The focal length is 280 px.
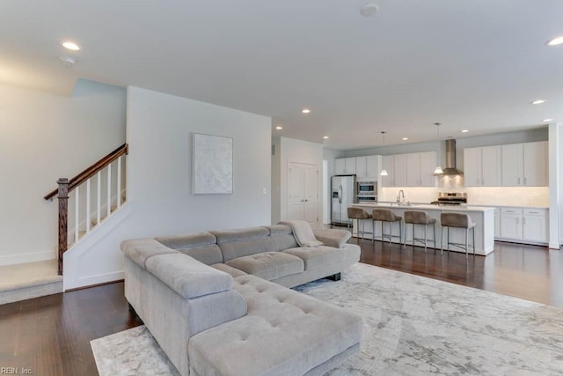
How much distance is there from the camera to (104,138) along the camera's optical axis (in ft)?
14.9

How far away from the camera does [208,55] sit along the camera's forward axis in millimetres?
2984

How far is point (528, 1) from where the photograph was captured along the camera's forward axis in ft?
6.82

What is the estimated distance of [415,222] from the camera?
580 cm

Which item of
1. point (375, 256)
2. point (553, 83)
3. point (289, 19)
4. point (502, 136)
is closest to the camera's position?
point (289, 19)

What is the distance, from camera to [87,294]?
3.27 meters

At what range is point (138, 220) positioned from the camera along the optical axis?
391cm

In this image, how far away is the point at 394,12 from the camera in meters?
2.21

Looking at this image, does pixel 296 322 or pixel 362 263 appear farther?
pixel 362 263

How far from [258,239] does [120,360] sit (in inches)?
78.9

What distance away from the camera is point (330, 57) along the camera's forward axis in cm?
300

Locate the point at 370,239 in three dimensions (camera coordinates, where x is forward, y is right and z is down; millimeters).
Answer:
(6902, 2223, 1292)

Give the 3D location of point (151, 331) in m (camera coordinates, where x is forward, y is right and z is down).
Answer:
(2.16, -1.01, 1.12)

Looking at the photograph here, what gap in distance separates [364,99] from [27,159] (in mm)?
5077

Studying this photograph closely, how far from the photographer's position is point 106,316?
8.94ft

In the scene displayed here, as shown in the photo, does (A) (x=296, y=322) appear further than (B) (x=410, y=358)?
No

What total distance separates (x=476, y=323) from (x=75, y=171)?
218 inches

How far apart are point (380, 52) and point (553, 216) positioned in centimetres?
616

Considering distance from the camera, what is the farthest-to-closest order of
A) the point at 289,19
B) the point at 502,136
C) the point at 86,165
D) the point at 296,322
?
1. the point at 502,136
2. the point at 86,165
3. the point at 289,19
4. the point at 296,322

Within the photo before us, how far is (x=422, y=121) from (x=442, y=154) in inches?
115

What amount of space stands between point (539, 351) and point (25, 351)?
3.96m

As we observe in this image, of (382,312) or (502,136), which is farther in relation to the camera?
(502,136)

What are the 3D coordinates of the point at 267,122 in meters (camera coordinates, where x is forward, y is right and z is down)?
(5.49, -0.27, -1.29)
